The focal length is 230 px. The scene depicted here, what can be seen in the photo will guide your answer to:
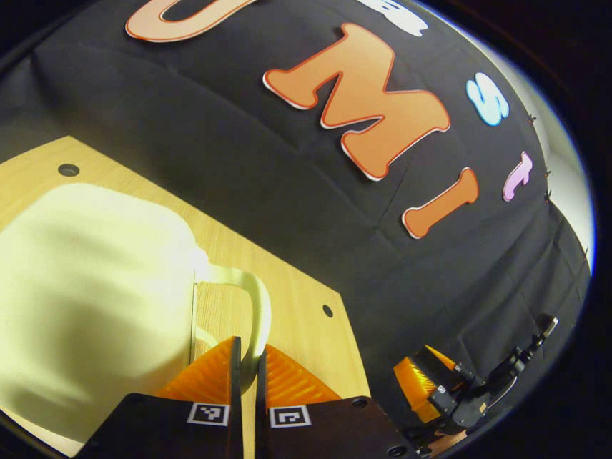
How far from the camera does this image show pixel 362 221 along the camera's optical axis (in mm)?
661

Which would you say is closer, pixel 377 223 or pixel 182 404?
pixel 182 404

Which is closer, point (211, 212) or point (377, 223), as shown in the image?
point (211, 212)

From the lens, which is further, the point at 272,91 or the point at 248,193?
the point at 248,193

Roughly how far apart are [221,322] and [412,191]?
2.009 ft

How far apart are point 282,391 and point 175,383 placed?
0.050 m

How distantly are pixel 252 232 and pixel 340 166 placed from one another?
1.042 ft

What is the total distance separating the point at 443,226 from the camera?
2.408 ft

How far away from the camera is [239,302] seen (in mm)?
453

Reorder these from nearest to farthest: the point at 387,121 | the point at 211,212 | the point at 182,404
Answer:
the point at 182,404
the point at 387,121
the point at 211,212

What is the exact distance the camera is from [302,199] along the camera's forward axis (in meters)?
0.585

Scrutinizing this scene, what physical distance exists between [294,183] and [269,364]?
492mm

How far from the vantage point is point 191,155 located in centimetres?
44.6

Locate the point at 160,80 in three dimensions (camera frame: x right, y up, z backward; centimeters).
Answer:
(-26.4, 36.5, -30.3)

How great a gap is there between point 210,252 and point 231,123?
1.160ft

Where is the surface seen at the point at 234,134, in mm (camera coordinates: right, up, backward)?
(-140, 235, -437)

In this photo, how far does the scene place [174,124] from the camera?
15.12 inches

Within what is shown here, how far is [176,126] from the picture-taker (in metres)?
0.390

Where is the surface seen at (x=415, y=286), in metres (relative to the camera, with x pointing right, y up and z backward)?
(0.523, -0.277, -0.947)

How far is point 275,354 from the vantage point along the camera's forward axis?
0.369 feet

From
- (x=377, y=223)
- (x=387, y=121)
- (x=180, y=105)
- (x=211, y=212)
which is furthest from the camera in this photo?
(x=377, y=223)

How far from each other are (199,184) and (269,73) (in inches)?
13.38

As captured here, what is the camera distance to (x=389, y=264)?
0.837 meters
